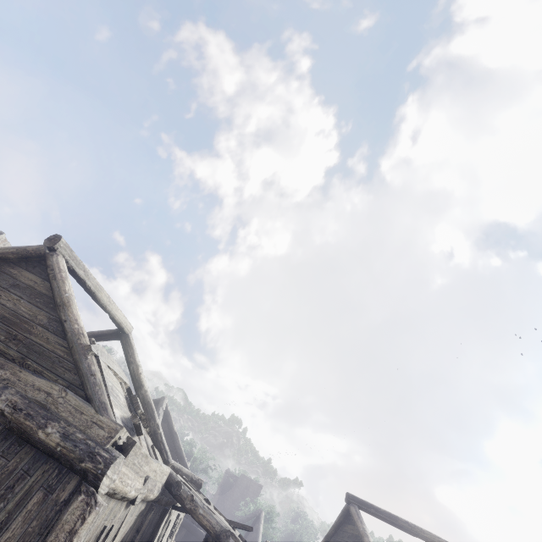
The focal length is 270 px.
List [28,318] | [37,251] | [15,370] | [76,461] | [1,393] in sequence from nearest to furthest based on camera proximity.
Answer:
[76,461], [1,393], [15,370], [28,318], [37,251]

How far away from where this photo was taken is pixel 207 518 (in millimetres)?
7922

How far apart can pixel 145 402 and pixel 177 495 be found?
2.94 metres

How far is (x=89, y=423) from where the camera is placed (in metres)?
4.93

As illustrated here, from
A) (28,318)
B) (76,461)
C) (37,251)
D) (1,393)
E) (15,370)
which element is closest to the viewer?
(76,461)

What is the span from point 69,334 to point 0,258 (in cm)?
318

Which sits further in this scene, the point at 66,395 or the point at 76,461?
the point at 66,395

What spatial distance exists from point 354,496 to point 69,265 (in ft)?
50.8

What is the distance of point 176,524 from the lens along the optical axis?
13953mm

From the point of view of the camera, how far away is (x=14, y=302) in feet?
20.6

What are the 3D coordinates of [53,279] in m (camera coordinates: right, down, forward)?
(-5.27, 0.22, 6.57)

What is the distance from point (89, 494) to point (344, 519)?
1349 centimetres

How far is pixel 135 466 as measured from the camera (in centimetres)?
558

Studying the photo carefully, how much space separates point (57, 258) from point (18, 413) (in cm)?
374

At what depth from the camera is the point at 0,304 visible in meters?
6.23

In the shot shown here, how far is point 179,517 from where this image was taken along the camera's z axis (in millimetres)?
13539

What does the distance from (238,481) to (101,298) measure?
162ft

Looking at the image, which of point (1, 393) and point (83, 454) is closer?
point (83, 454)

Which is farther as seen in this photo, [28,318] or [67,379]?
[28,318]

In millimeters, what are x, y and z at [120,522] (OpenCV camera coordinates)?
(-3339, 5577, 6020)

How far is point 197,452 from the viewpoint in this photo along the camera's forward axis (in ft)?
131

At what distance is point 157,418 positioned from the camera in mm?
9141

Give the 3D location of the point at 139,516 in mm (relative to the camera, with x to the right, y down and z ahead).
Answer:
(-3498, 6513, 7199)
